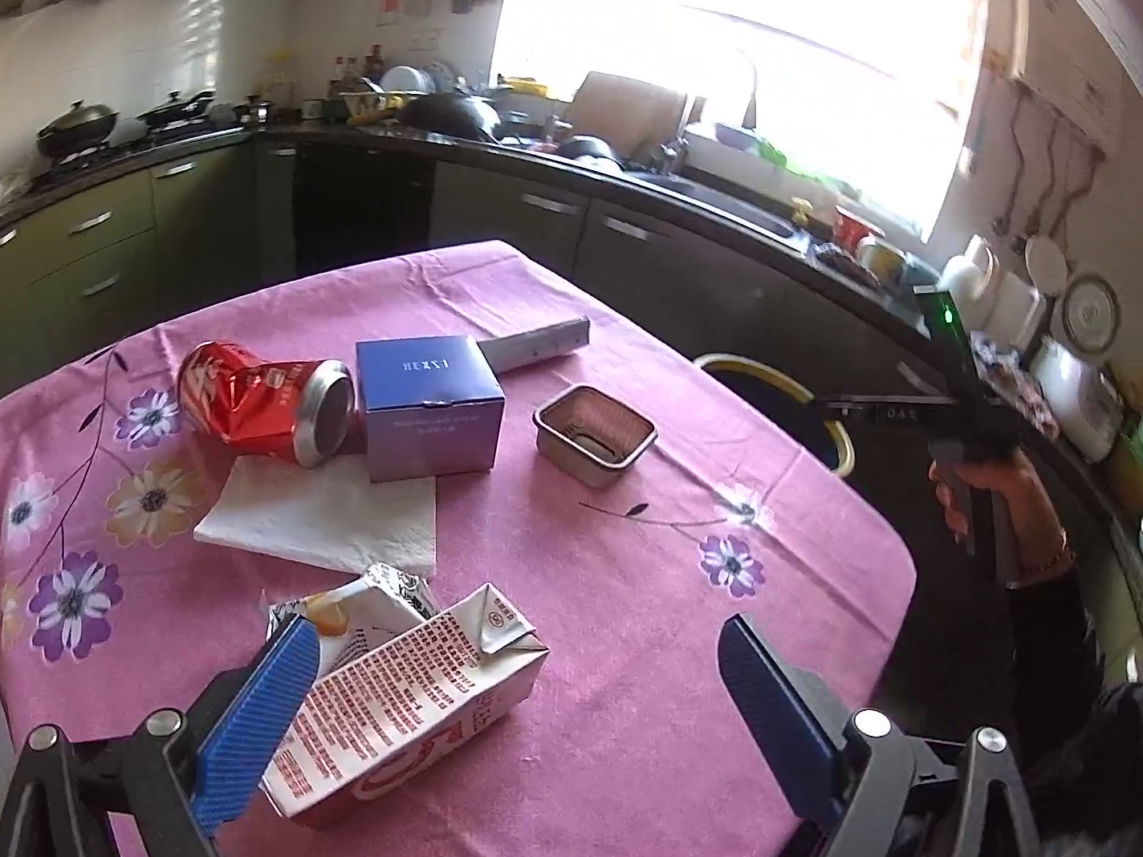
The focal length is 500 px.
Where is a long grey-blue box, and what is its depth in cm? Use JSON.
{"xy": [543, 344], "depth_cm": 38.9}
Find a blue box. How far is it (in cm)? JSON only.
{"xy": [430, 408], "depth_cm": 25.6}
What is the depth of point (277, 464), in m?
0.274
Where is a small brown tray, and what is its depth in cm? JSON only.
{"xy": [595, 432], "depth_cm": 34.7}
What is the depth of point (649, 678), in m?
0.223
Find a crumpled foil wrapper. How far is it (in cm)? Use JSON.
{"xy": [394, 585], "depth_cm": 20.7}
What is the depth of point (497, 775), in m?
0.180
